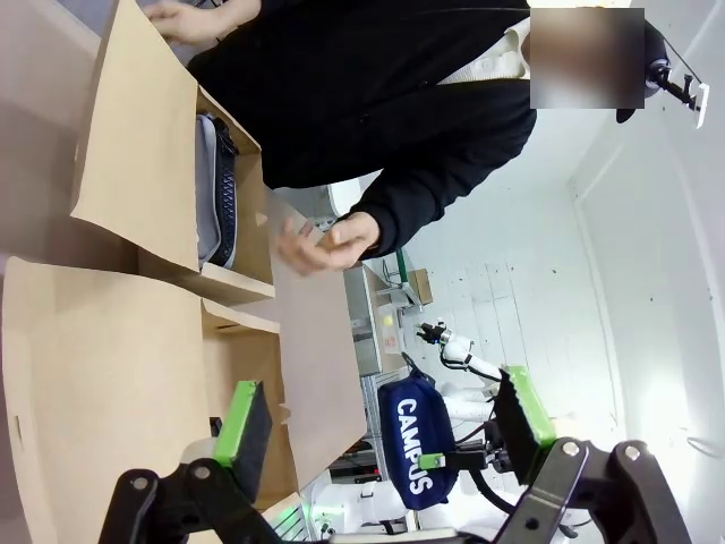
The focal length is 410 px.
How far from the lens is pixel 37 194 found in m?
0.279

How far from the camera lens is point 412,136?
67.8 cm

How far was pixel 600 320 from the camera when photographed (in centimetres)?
310.4

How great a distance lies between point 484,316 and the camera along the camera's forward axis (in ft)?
10.803

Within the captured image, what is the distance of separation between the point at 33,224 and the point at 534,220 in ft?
12.052

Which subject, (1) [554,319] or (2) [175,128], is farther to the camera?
(1) [554,319]

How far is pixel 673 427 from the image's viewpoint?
83.92 inches

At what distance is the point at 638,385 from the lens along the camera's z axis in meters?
2.625

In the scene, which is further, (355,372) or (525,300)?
(525,300)

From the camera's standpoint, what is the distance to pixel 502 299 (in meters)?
3.304

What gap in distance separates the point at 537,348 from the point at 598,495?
340.2cm

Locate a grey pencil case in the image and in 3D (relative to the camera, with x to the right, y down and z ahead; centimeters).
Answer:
(207, 186), at (-17.7, -10.5, 44.1)

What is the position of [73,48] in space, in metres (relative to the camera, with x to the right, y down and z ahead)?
(-0.317, -0.252, 0.318)

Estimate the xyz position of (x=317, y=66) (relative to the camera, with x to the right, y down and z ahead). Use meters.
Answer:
(-0.072, -0.341, 0.600)

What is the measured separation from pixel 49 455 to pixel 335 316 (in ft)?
3.081

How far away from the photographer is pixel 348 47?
1.895ft

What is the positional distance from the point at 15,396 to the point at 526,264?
356.3cm

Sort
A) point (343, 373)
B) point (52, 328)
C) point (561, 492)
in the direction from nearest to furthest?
point (561, 492) < point (52, 328) < point (343, 373)
